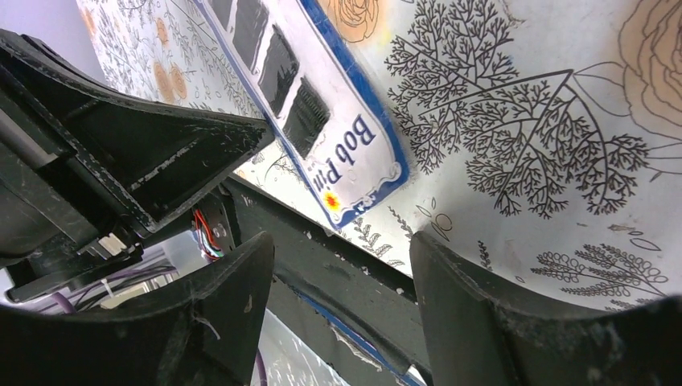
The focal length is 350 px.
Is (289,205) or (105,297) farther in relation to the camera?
(105,297)

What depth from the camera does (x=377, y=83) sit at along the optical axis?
5.32 inches

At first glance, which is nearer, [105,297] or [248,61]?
[248,61]

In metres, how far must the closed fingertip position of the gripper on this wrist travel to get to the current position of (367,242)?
0.033

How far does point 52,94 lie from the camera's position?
0.144 meters

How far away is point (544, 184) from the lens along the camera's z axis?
10.3 centimetres

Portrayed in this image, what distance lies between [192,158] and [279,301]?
0.163 m

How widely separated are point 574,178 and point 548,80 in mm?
28

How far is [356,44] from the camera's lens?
0.136 metres

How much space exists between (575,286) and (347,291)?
0.428 ft

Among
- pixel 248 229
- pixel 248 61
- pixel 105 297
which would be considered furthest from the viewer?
pixel 105 297

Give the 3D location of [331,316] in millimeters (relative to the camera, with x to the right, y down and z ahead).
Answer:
(-9, 82, 240)

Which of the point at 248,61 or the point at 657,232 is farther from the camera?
the point at 248,61

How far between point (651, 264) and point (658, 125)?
3.7 cm

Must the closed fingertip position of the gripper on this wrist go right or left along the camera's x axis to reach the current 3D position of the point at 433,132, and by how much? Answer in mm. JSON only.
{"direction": "right", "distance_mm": 33}

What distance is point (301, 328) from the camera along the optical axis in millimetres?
285

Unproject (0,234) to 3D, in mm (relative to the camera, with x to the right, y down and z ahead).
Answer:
(-147, 16, 147)

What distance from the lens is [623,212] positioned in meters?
0.091

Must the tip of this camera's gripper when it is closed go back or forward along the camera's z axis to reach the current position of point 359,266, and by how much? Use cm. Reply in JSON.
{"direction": "forward", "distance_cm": 4.4}

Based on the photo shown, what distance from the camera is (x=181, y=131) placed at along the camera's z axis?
0.574 ft

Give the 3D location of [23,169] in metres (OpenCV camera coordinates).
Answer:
(-0.126, -0.011, 0.135)

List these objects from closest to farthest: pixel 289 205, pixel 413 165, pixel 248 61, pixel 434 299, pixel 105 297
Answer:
pixel 434 299, pixel 413 165, pixel 248 61, pixel 289 205, pixel 105 297

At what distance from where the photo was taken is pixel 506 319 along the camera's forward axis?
6.2 centimetres

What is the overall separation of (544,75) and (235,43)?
168 mm

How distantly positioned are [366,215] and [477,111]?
78 millimetres

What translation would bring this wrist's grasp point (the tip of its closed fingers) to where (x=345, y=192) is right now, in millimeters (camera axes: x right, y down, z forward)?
(1, -20, 25)

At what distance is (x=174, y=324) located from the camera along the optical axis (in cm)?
6.2
